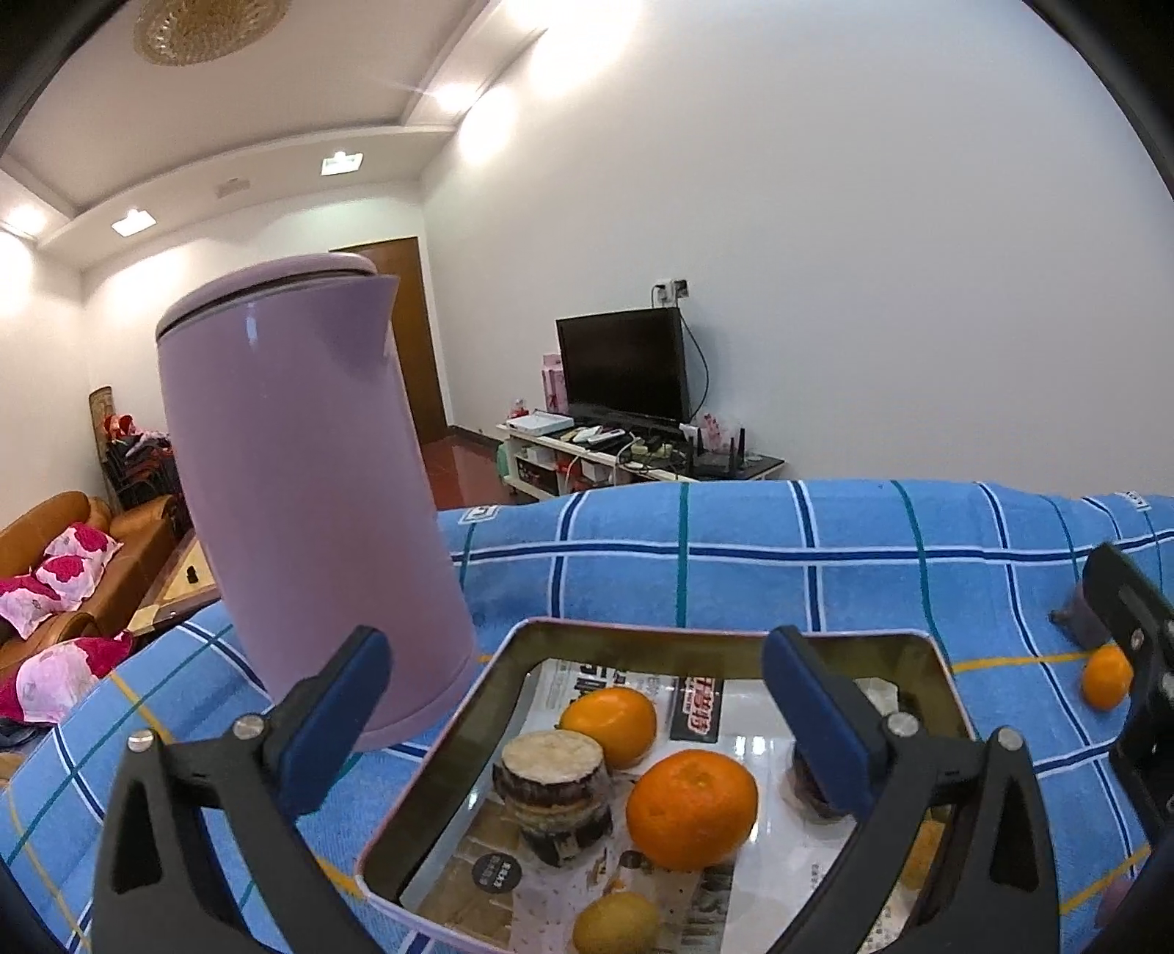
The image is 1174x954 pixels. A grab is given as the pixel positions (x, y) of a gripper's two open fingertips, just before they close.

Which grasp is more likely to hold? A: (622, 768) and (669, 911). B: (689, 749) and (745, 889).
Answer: B

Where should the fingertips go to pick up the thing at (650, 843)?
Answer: [[633, 918], [728, 740]]

